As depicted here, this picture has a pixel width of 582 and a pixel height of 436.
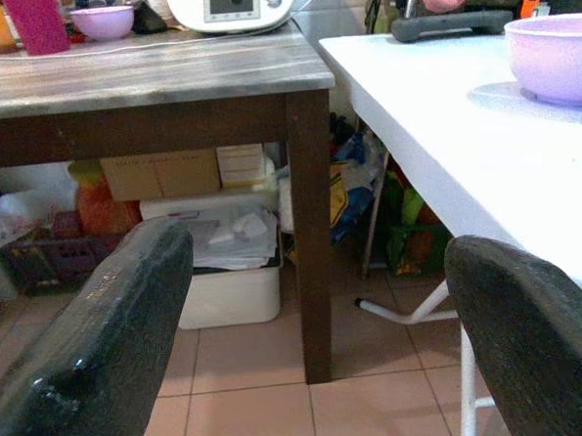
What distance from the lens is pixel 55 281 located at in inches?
46.06

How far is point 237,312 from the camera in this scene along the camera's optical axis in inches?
39.83

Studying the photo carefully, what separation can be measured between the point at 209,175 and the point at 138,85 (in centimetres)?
54.1

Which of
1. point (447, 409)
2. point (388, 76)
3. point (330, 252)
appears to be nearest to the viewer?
point (388, 76)

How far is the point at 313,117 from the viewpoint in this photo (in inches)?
21.31

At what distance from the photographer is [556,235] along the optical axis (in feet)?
0.651

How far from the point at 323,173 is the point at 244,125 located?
0.457ft

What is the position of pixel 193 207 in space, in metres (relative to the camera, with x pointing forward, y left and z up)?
(1.048, 0.256, 0.027)

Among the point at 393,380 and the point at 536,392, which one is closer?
the point at 536,392

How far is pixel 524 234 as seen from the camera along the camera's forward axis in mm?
200

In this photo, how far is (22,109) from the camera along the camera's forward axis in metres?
0.489

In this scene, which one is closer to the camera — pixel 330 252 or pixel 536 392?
pixel 536 392

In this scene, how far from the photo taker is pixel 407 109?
38.4cm

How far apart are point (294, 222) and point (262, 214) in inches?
14.01

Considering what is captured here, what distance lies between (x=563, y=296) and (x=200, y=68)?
1.940 ft

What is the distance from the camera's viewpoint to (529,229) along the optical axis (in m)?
0.204

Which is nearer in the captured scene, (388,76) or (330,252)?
(388,76)

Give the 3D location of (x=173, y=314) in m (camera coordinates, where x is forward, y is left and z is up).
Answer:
(0.089, 0.026, -0.021)

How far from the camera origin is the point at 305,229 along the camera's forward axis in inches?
26.08

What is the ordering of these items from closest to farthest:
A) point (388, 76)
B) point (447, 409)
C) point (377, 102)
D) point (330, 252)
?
1. point (377, 102)
2. point (388, 76)
3. point (330, 252)
4. point (447, 409)

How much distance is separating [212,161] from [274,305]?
405 mm

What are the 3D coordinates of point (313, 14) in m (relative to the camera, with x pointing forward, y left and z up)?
(1.090, -0.062, 0.562)

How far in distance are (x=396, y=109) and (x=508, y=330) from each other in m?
0.341
